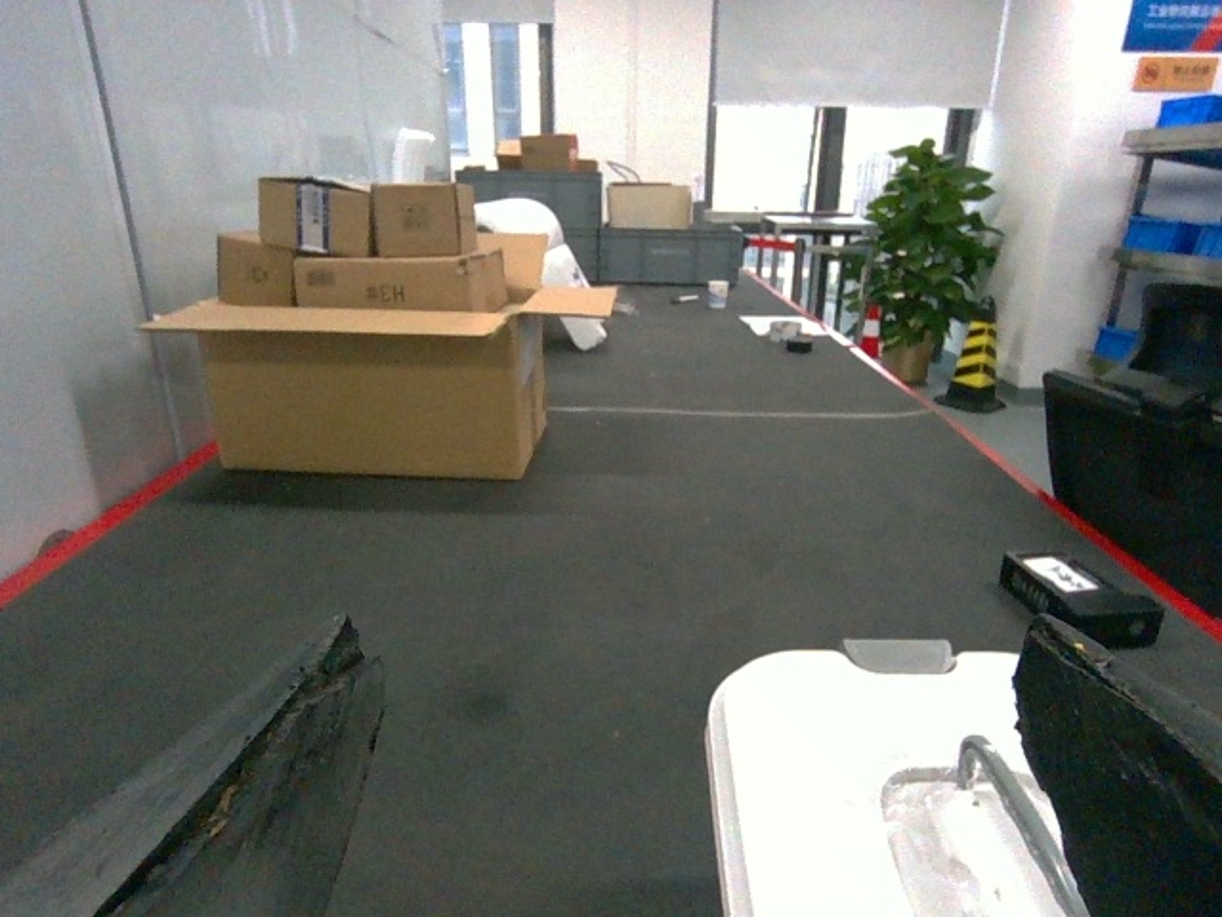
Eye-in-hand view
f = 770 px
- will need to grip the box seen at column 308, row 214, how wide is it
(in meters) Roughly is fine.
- 0.10 m
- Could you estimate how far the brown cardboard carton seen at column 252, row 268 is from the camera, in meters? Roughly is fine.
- 1.07 m
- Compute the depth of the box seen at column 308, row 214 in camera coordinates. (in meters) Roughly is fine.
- 1.06 m
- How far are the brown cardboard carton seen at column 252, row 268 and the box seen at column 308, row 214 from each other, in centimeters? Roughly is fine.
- 11 cm
